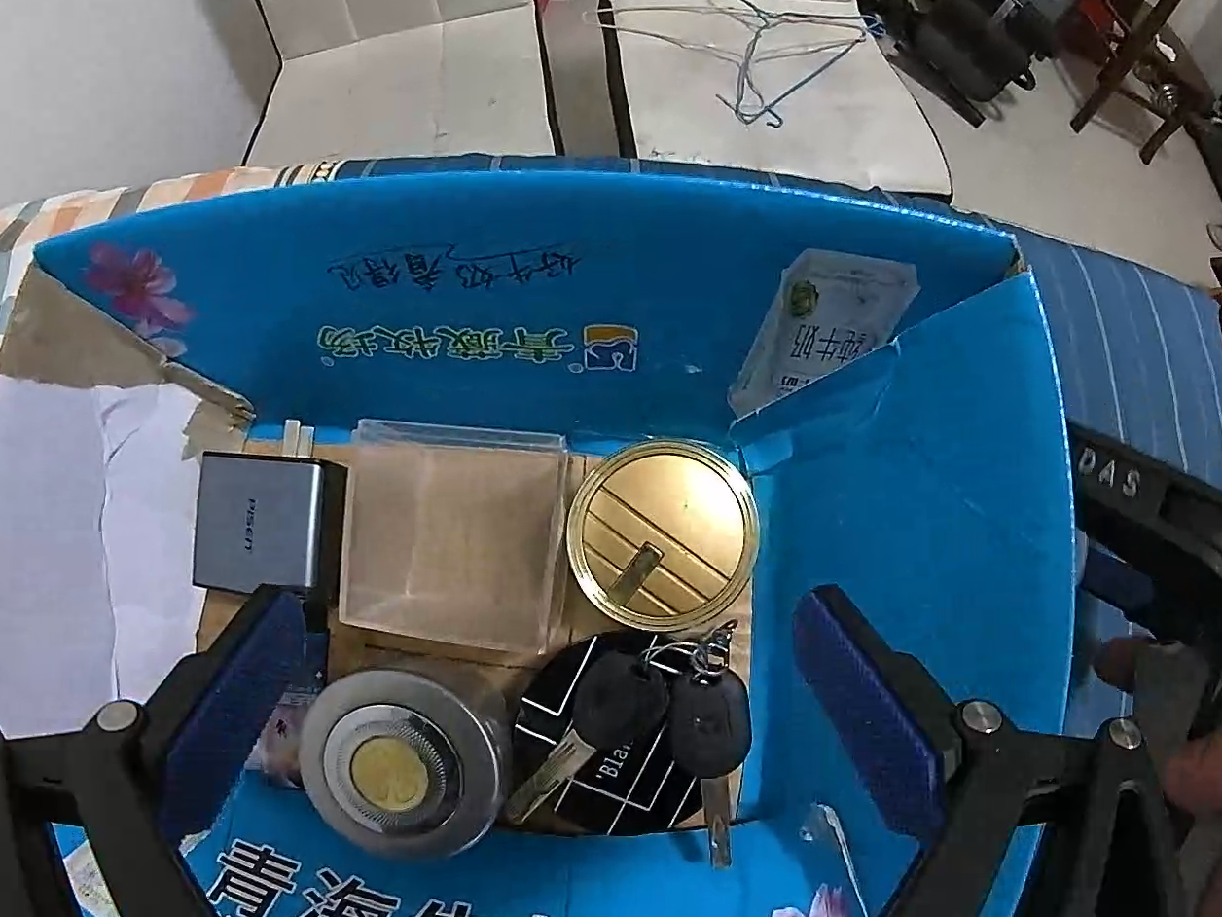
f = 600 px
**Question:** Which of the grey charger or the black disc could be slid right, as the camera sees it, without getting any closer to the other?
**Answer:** the black disc

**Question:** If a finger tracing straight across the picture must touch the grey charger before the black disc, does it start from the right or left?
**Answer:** left

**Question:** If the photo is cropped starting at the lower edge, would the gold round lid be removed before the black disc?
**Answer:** no

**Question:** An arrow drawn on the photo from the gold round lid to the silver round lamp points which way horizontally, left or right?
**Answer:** left

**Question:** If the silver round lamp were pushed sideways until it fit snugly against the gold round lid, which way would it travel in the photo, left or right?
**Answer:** right

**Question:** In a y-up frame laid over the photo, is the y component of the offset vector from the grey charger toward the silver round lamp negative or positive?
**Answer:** negative

